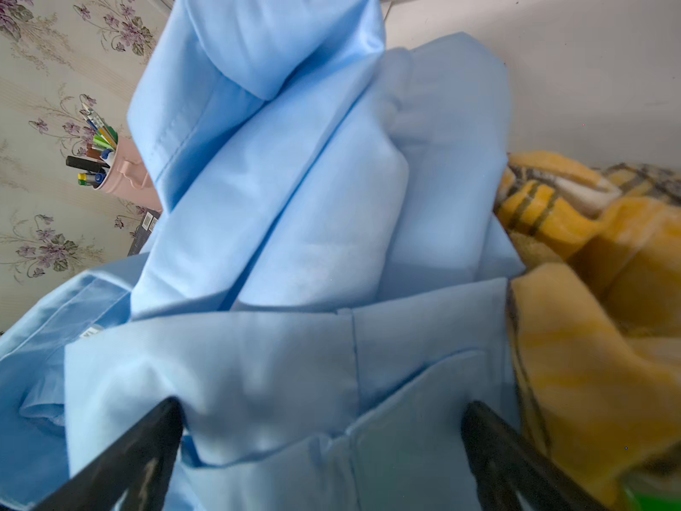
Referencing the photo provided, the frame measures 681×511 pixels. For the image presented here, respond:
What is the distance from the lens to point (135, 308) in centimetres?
9.5

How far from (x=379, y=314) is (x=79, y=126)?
0.72m

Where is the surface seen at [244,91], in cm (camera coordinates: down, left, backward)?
(-5.6, 3.5, -10.1)

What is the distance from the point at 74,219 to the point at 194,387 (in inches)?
26.87

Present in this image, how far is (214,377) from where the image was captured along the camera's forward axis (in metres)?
0.08

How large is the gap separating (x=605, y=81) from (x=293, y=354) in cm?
26.5

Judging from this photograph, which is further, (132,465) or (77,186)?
(77,186)

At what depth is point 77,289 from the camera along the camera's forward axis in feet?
0.36

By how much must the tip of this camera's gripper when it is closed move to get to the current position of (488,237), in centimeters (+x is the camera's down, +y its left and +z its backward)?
(-5.6, -6.1, -1.4)

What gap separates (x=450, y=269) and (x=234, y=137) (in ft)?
0.30

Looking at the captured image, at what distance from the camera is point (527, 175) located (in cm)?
12.2

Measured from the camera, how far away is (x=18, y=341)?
122 mm

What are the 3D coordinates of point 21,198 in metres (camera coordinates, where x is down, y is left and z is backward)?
(-0.096, 0.576, -0.469)

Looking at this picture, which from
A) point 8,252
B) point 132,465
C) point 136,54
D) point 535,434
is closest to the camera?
point 132,465

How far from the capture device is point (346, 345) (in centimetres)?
8.4

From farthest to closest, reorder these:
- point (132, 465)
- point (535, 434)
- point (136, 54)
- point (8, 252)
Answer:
point (136, 54)
point (8, 252)
point (535, 434)
point (132, 465)

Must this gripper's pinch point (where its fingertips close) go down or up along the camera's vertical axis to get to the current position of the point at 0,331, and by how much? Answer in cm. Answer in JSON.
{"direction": "down", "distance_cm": 7.9}

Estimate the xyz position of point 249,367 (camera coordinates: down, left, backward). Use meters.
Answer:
(0.029, 0.025, -0.078)

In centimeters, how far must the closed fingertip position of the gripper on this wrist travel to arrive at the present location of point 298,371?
2.6

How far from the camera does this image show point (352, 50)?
95 mm

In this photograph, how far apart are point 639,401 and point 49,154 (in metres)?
0.77

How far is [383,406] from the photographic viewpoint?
0.08 m

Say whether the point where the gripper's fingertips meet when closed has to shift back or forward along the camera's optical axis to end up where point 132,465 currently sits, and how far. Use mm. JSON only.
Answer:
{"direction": "back", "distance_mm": 27}

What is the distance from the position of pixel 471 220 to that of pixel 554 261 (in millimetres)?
29

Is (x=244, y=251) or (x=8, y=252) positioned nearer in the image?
(x=244, y=251)

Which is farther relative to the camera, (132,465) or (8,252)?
(8,252)

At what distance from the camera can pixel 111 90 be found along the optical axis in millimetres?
549
